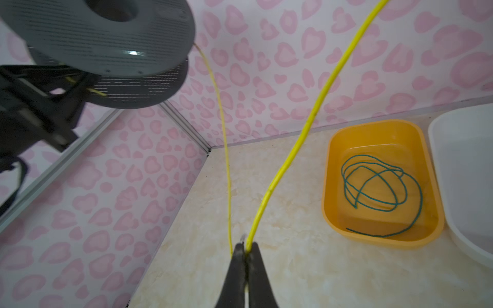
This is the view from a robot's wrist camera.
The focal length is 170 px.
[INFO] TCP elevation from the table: 317 mm
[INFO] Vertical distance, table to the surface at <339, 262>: 0 mm
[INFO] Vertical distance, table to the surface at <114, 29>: 451 mm
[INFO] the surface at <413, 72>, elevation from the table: 85 mm
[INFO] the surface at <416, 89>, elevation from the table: 39 mm
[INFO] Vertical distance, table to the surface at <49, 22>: 484 mm
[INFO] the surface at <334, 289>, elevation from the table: 0 mm
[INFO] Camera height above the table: 402 mm
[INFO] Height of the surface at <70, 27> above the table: 472 mm
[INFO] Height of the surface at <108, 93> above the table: 415 mm
